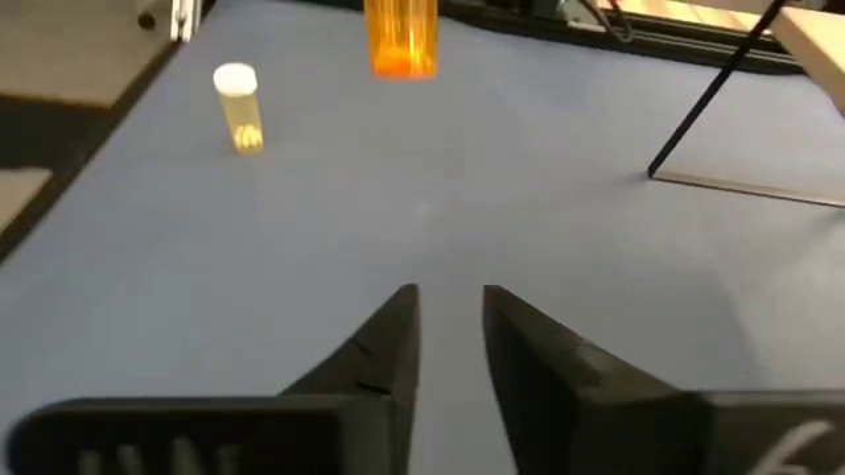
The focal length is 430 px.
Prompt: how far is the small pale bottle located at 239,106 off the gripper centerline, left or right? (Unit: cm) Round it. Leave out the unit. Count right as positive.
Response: -14

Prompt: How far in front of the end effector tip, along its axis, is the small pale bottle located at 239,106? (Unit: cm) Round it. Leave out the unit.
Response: 22

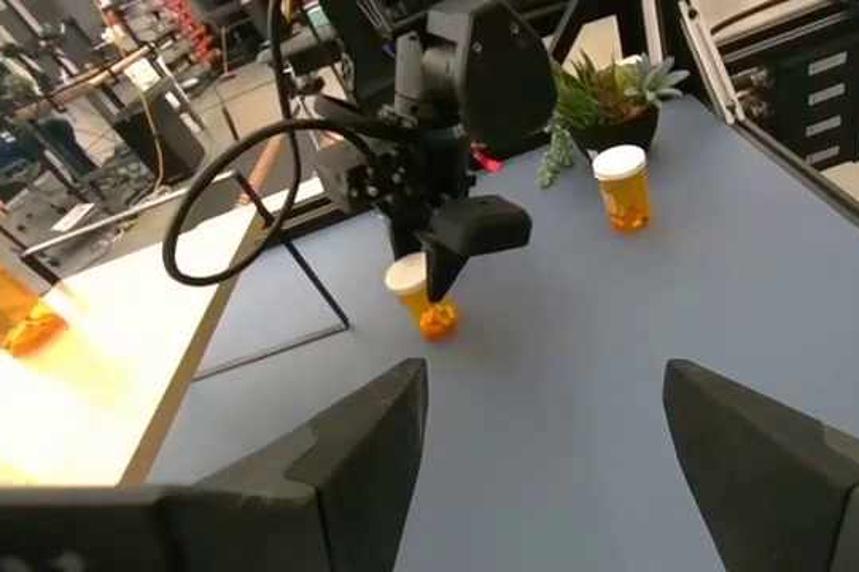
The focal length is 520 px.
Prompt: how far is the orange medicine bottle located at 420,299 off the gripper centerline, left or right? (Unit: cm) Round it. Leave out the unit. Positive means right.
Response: -8

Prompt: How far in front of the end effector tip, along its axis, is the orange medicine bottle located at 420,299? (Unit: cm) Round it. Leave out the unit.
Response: 30

